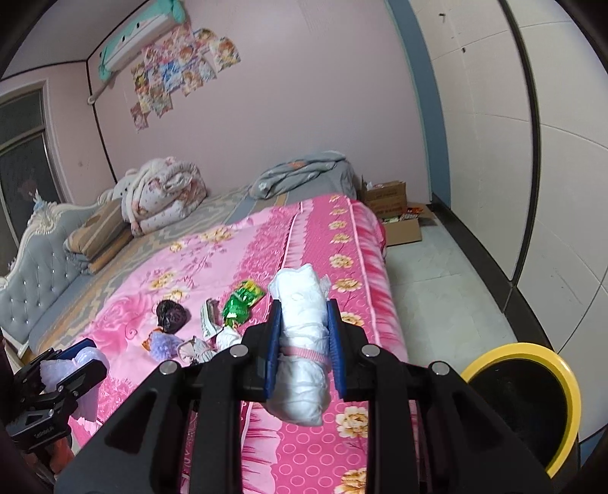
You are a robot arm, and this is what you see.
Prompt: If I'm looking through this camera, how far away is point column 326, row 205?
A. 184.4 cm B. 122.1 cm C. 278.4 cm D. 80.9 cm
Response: D. 80.9 cm

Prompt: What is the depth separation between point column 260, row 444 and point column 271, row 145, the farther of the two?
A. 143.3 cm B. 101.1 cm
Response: A. 143.3 cm

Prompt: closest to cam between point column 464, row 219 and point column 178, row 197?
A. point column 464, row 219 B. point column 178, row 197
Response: A. point column 464, row 219

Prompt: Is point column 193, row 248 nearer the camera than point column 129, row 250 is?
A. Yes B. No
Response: A. Yes

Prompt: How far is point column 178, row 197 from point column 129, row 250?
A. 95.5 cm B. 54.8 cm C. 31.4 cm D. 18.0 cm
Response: B. 54.8 cm

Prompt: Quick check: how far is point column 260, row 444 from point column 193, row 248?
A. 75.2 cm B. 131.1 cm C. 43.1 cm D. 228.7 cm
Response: A. 75.2 cm

